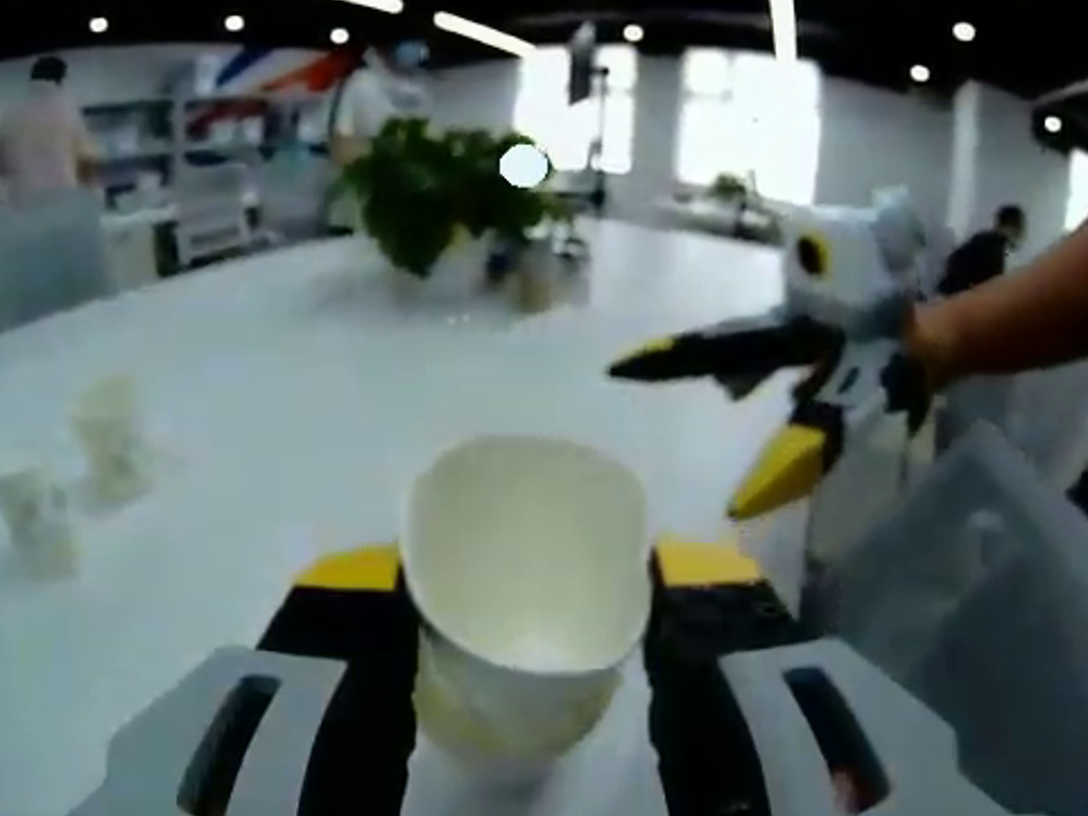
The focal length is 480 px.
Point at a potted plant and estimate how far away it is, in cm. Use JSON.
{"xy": [433, 195], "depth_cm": 65.4}
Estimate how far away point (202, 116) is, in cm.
390.6
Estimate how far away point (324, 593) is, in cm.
8.2
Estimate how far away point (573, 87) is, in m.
2.023
